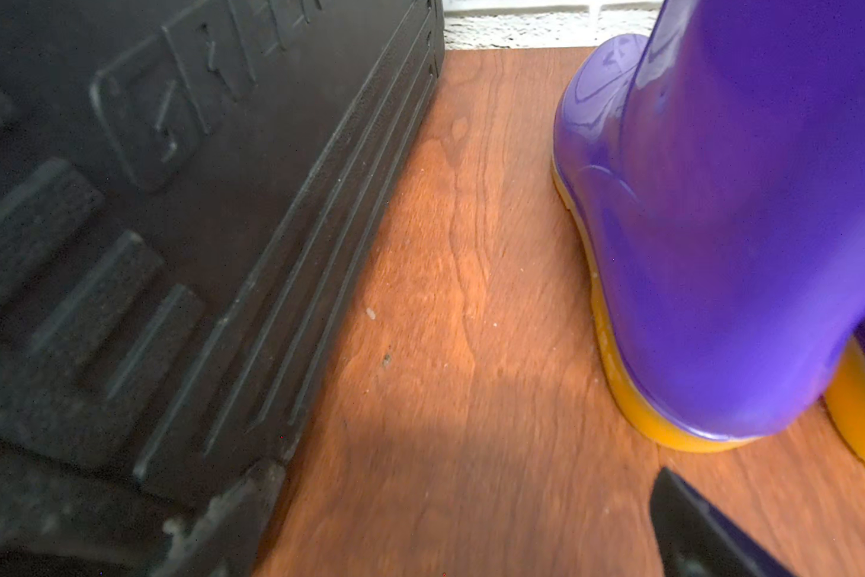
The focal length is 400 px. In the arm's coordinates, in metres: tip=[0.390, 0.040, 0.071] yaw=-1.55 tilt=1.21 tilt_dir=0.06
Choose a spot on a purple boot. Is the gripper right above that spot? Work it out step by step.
Purple boot: at (788, 145)
Going straight down, the gripper lands at: (475, 537)
Error right in the image ≈ 0.062 m
Error up in the image ≈ 0.030 m
Image right, in the arm's axes = (cos(yaw), sin(yaw)) = (cos(-1.55), sin(-1.55)) = (0.021, -1.000)
Image up, in the arm's axes = (-sin(yaw), cos(yaw)) = (1.000, 0.021)
Move = error right × image right + error up × image up = 0.062 × (0.021, -1.000) + 0.030 × (1.000, 0.021) = (0.031, -0.061) m
Target = tip + move = (0.390, 0.040) + (0.031, -0.061) = (0.421, -0.021) m
Length of the move = √(0.031² + (-0.061)²) = 0.068 m
Lined up (within 0.02 m)? 0.068 ≥ 0.02, so no
